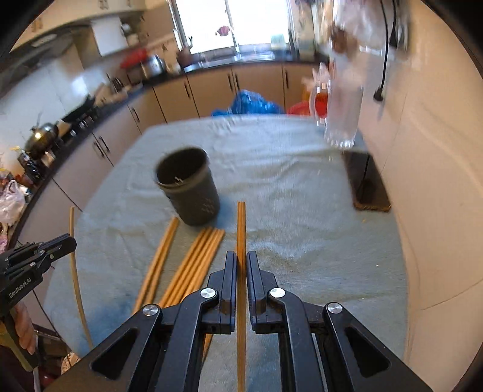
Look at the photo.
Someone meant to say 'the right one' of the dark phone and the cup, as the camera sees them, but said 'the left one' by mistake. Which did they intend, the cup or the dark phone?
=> The dark phone
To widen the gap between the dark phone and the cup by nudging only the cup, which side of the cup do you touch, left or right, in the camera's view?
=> Right
